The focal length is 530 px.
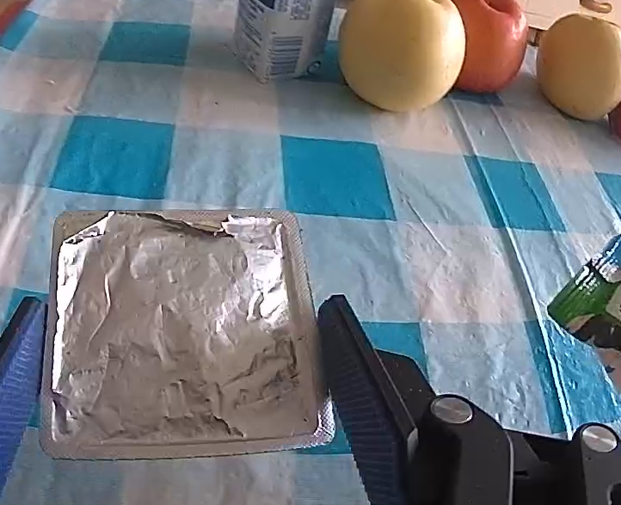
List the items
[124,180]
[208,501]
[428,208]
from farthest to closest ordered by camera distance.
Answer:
[428,208] > [124,180] > [208,501]

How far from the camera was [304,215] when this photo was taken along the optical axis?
248mm

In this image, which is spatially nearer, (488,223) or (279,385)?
(279,385)

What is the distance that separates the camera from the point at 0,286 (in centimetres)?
18.4

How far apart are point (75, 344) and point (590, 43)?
1.228 feet

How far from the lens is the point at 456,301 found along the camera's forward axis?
235mm

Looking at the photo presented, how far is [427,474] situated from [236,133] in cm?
22.6

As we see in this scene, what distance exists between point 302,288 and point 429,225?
5.75 inches

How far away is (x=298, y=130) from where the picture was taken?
286 mm

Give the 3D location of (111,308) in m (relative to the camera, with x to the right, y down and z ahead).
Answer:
(-0.044, 0.013, 0.112)

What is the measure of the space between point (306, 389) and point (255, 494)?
0.070 meters

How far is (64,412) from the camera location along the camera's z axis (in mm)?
100

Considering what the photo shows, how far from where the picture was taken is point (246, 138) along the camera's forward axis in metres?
0.272

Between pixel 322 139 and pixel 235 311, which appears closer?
pixel 235 311

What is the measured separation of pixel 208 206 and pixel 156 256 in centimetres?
11.9

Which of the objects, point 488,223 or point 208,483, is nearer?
point 208,483

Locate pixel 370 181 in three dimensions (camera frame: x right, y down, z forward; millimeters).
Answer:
(31, -36, 272)

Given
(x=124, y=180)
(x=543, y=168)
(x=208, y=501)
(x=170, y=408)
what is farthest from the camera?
(x=543, y=168)

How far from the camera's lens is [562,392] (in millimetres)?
216

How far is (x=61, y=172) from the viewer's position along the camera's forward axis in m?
0.228

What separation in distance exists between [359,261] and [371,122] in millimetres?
105

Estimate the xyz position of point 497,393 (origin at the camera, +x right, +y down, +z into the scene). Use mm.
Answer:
(81, 60, 209)

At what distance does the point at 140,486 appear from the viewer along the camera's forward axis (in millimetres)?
156
